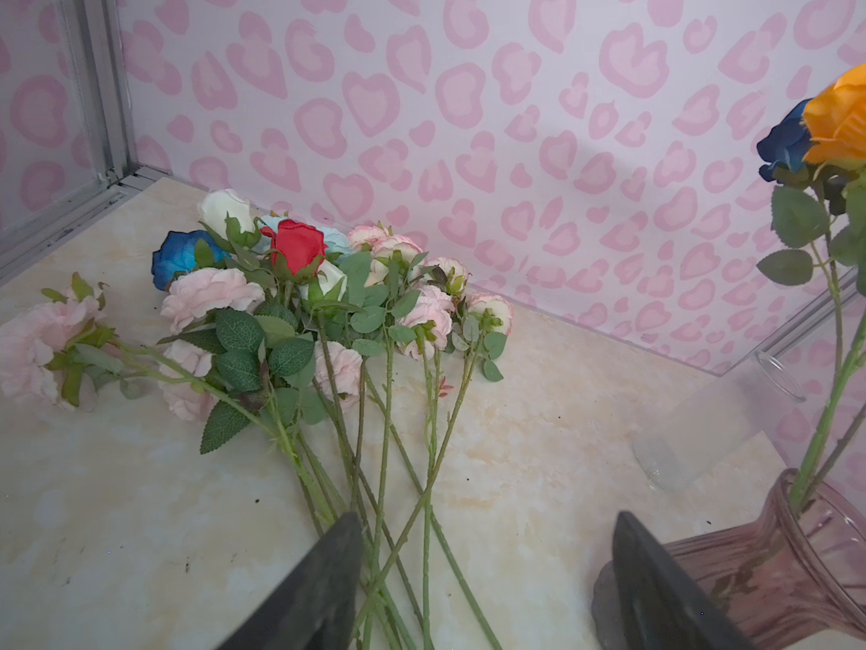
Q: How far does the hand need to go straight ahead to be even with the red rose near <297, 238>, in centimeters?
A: 29.6
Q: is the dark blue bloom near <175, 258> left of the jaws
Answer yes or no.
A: yes
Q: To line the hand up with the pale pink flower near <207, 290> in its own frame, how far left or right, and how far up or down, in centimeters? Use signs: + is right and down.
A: -22.6, 2.3
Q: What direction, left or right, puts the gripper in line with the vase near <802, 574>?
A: right
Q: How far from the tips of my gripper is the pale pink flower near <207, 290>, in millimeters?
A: 319
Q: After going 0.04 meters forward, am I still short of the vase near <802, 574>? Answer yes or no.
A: yes
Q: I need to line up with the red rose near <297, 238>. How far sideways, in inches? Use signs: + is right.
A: -7.0
